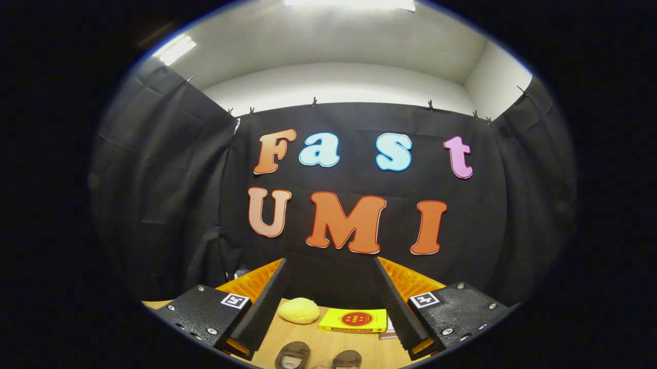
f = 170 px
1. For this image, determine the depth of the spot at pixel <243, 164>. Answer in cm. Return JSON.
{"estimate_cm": 107.5}
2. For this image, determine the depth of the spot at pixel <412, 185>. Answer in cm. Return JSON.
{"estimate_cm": 78.1}
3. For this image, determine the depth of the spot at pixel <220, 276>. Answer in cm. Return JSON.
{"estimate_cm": 83.1}
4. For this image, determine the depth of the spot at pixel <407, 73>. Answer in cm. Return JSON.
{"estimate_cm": 110.7}
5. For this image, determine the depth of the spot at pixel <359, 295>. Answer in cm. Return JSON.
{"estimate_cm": 69.5}
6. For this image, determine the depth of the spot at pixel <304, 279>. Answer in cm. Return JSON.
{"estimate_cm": 78.4}
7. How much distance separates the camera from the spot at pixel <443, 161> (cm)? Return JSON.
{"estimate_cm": 76.5}
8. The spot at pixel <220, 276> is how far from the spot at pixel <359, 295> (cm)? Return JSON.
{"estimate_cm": 93.4}
